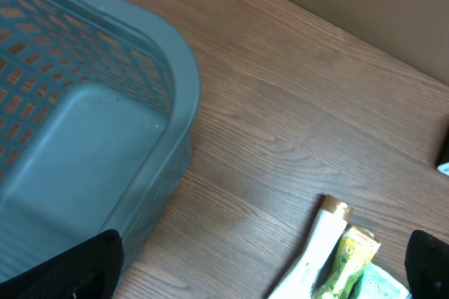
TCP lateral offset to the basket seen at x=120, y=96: Left by 22.7 cm.
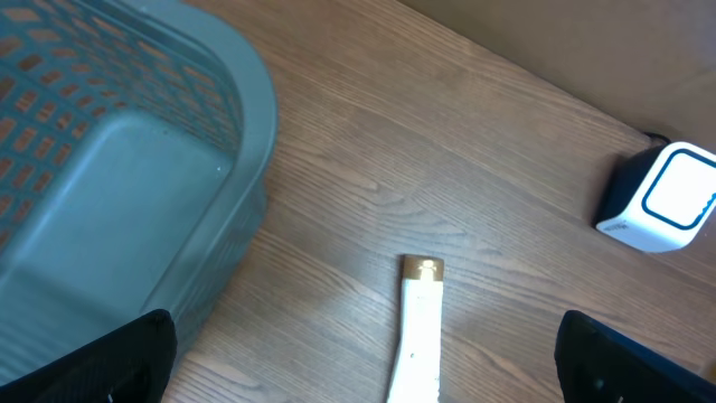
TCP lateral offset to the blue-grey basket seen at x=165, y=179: Left by 24.0 cm.
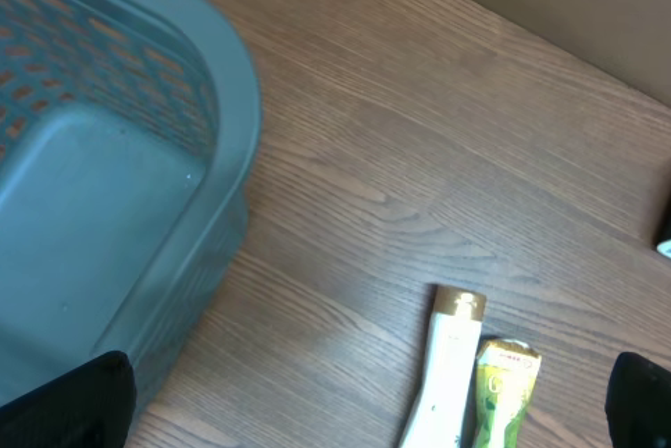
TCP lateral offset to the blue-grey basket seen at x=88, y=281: Left by 26.5 cm.
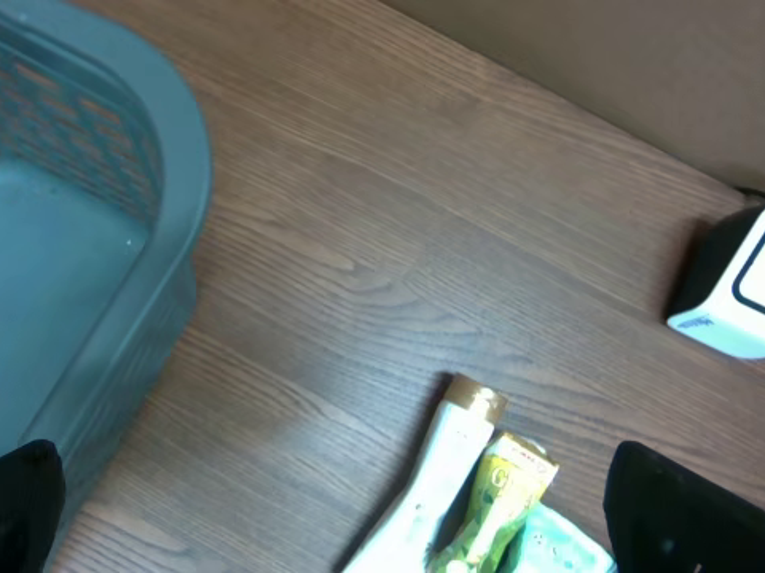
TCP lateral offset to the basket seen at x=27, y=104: Left by 17.0 cm.
